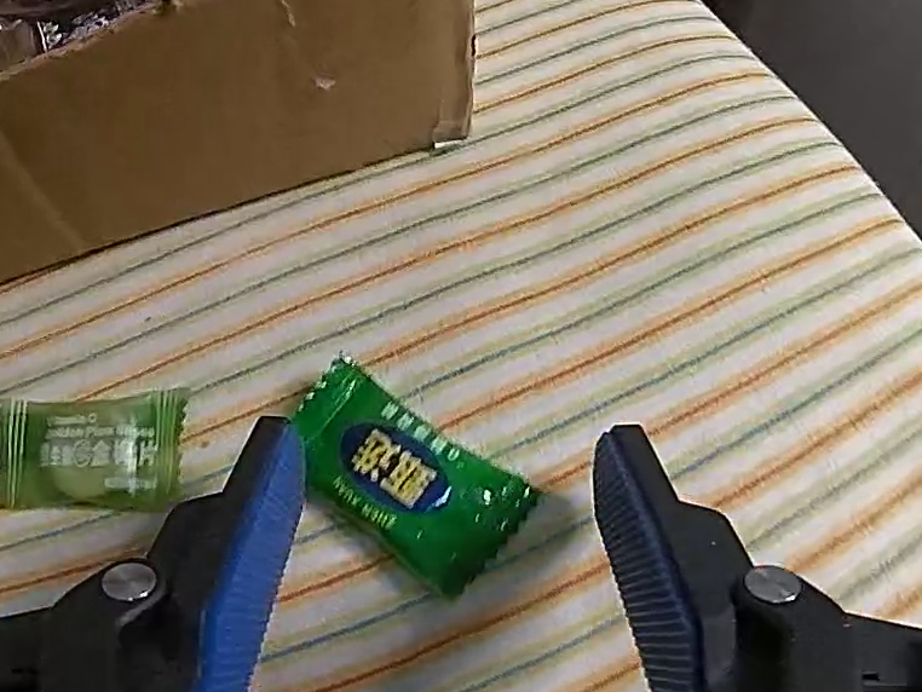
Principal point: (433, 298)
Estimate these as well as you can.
> Determine the vector, in cm, from the camera's origin to the dark green candy, with components along x right, y forward, z up.
(-0.4, 12.9, -4.1)
